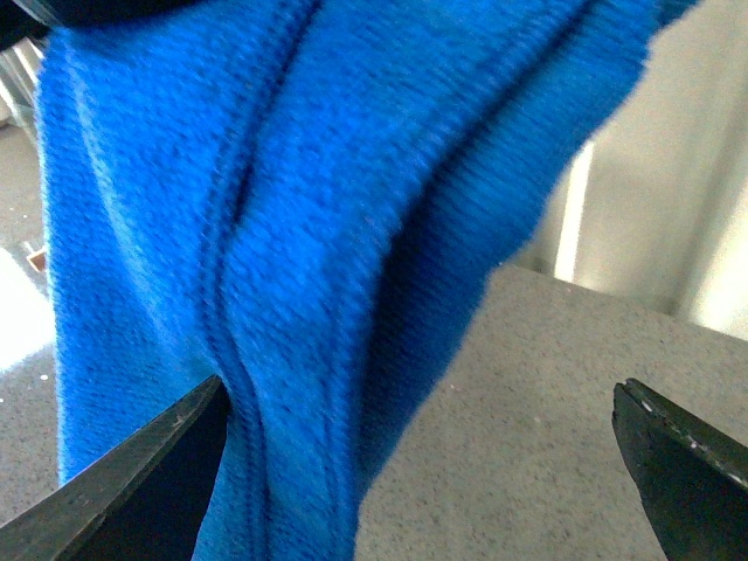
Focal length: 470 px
For the TCP to reach the towel at pixel (293, 234), what translation is needed in the TCP frame? I need it in millimeters. A rough figure will do.
Answer: 21 mm to the left; 40 mm up; 8 mm back
